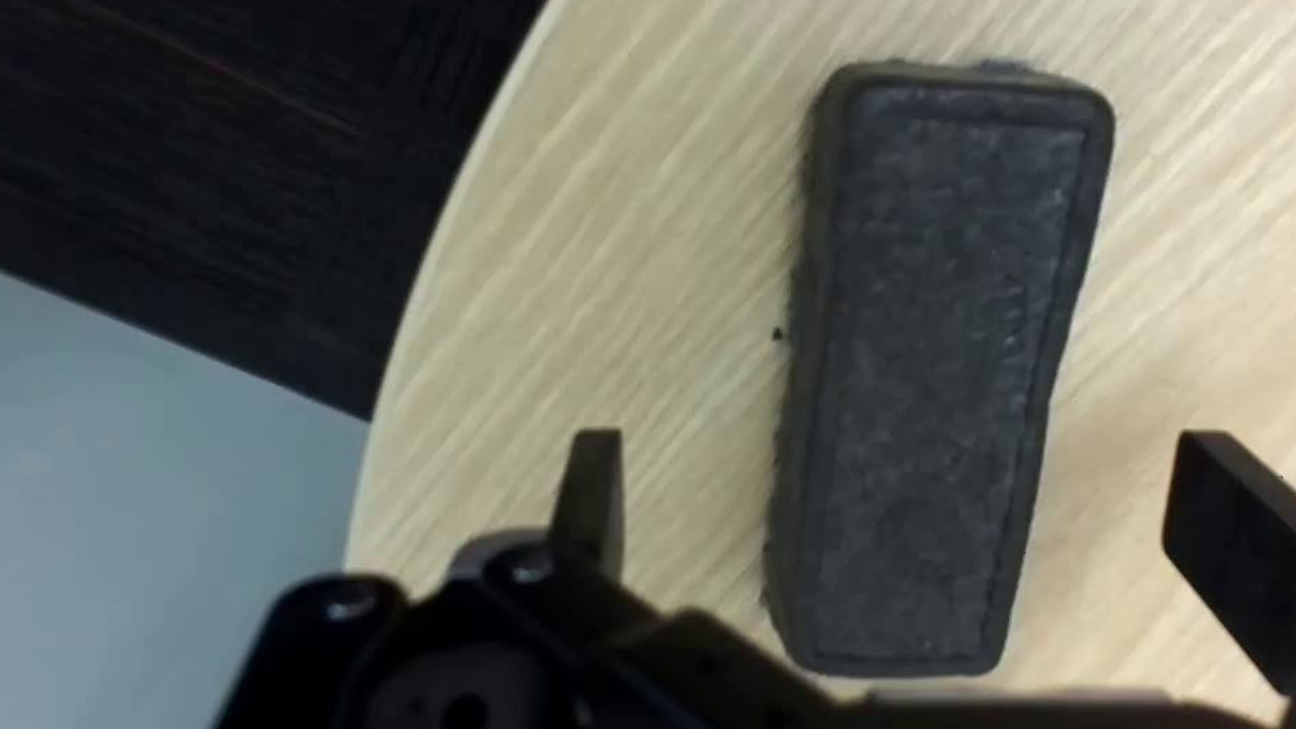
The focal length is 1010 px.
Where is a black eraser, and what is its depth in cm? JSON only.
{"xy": [961, 155], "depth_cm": 17.5}
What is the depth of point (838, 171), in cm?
17.5
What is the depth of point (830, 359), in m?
0.19
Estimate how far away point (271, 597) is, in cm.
66.2
